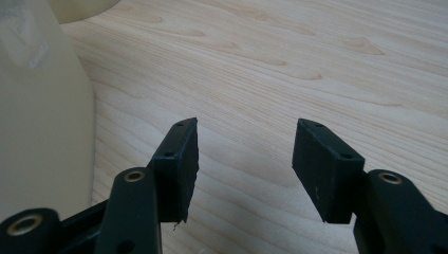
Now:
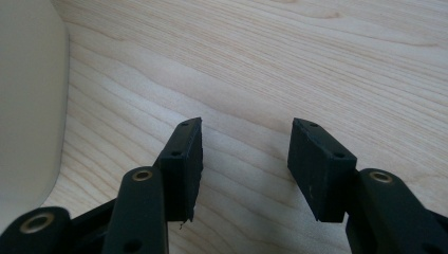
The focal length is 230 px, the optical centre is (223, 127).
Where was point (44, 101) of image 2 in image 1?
[81, 158]
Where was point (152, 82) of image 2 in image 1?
hidden
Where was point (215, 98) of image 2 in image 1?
[218, 152]
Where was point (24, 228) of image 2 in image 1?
on the gripper
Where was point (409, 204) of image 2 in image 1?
on the gripper
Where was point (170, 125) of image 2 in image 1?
hidden
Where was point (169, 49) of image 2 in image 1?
[180, 106]
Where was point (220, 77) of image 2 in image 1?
[223, 133]
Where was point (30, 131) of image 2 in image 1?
[72, 187]
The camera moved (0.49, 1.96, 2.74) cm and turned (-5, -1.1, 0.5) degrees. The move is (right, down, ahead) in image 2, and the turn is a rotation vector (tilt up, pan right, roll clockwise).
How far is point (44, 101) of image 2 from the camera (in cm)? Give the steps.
Match in image 1: (81, 158)
Lens distortion: small
Corrected for the turn = (81, 158) rotated by (5, 1.1, -0.5) degrees = (88, 139)
Shift in x = 88 - 44 = 44 px
Pixels from centre = 88 - 223 = -135 px
Depth = (focal length * move right - pixels from centre * move ahead) / shift = (230 * 0.49 - (-135) * 2.74) / 44 = (112.7 - (-369.9)) / 44 = 482.6 / 44 = 11.0 cm
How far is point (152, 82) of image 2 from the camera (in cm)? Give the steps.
Match in image 1: hidden, so can't triangulate
Estimated depth: about 13.6 cm
